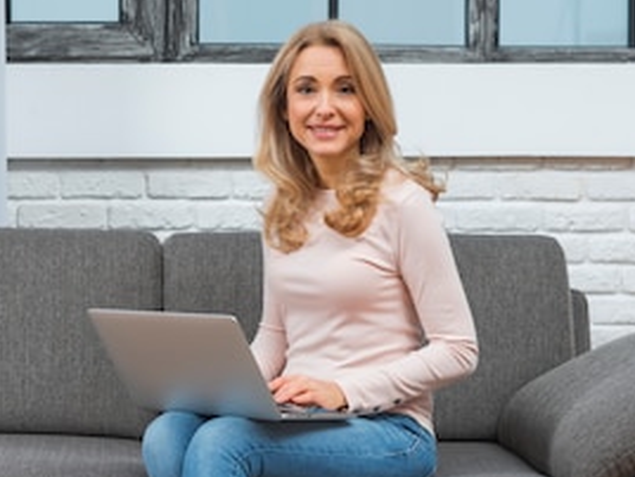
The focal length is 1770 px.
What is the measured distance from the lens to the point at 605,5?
386 centimetres

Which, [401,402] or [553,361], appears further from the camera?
[553,361]

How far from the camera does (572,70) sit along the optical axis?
146 inches

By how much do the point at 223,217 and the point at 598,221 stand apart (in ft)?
2.58

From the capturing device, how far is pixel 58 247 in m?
3.19

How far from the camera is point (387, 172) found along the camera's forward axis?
2.74 meters

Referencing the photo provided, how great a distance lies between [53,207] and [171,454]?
1238 mm

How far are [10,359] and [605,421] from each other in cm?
106

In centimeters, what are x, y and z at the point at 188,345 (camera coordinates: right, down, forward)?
(-18, 15, 246)

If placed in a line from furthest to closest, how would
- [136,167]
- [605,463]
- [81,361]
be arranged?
[136,167], [81,361], [605,463]

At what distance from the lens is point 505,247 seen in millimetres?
3258

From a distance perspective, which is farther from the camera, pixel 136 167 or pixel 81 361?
pixel 136 167

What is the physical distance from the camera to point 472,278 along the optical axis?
3.21m

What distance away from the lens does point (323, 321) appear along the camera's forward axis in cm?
274

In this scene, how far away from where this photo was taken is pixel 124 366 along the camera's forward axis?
2.63 m

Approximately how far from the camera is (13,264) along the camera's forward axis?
316 cm

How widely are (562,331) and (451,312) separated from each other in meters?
0.59

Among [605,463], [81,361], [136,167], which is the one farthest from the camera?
[136,167]

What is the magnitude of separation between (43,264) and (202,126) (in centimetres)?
60

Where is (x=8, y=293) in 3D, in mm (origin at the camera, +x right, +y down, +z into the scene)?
(-553, 97, 3138)

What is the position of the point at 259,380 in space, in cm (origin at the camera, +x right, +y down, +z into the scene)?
(-8, 20, 245)

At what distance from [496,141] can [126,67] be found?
0.77 meters

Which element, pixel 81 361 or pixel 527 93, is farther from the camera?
pixel 527 93
